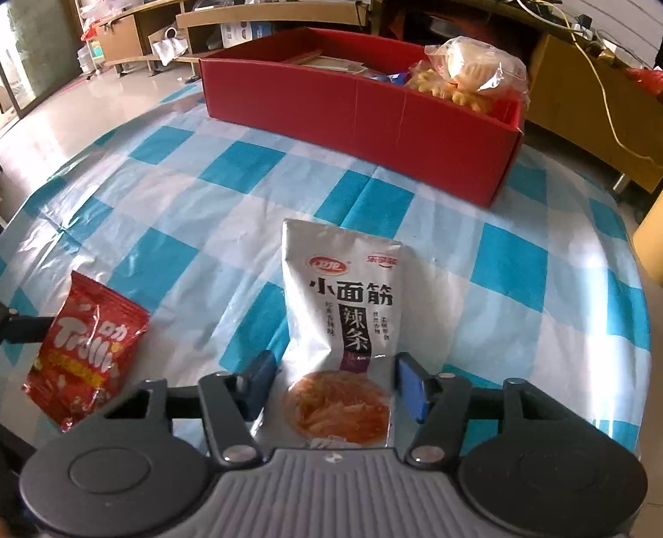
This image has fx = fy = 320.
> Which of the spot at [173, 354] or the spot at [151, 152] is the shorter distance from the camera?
The spot at [173, 354]
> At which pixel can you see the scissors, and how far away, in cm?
Can't see any scissors
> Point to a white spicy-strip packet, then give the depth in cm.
[343, 326], 13.2 centimeters
